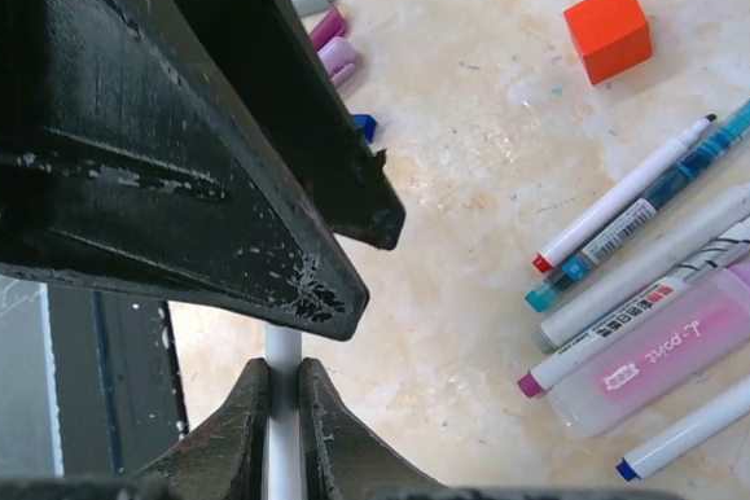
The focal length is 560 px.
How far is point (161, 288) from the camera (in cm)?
11.3
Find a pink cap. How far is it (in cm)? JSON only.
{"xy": [530, 387], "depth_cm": 23.2}
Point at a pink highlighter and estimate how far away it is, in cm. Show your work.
Location: (740, 301)
Opposite edges: (673, 303), (712, 361)
Size in the image = sqrt((712 - 673)^2 + (361 - 303)^2) = 70 px
True size ≈ 2.4 cm
Depth = focal length * true size / size in the image = 560 * 2.4 / 70 = 19.2 cm
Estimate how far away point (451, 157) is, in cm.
27.9
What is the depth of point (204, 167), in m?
0.10
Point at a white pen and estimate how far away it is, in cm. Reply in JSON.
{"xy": [671, 152], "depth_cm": 21.7}
